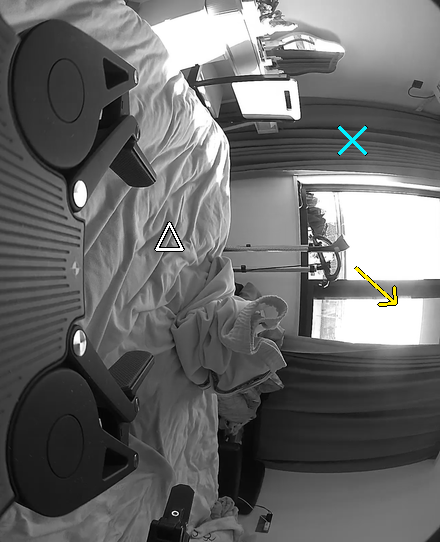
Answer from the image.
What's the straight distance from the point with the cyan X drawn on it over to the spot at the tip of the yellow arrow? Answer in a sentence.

The distance separating the point with the cyan X drawn on it and the spot at the tip of the yellow arrow is roughly 1.30 m.

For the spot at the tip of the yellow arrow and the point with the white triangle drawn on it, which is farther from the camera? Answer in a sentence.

Comparing the point with the white triangle drawn on it and the spot at the tip of the yellow arrow, the more distant object is the spot at the tip of the yellow arrow.

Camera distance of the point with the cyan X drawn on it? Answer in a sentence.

The point with the cyan X drawn on it appears at a camera distance of 1.52 m.

